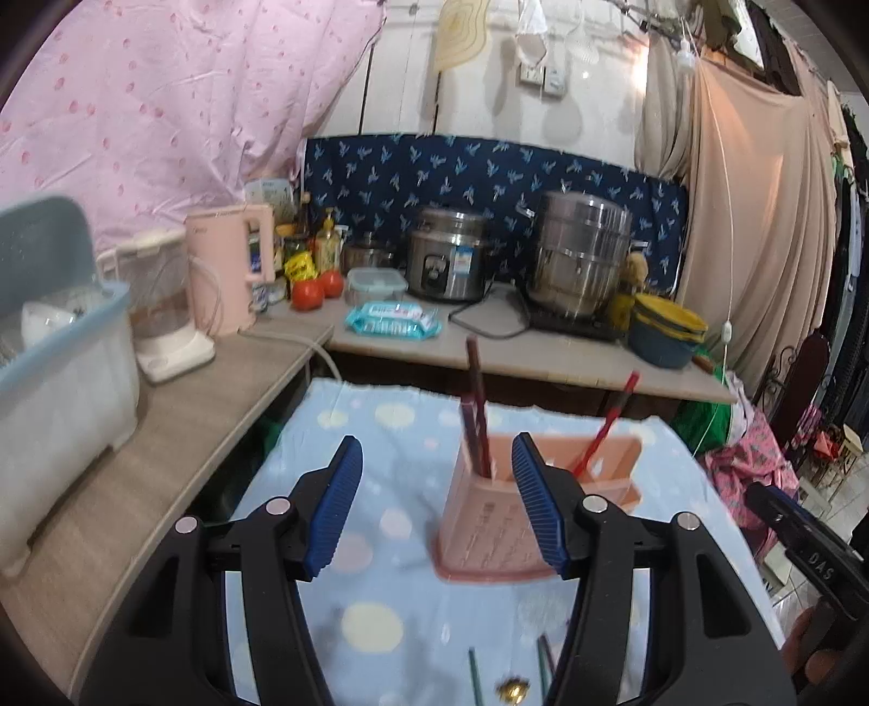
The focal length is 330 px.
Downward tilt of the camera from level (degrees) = 28
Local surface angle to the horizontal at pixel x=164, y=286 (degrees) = 90
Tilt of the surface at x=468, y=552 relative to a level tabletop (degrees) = 86
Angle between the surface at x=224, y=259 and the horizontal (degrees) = 87
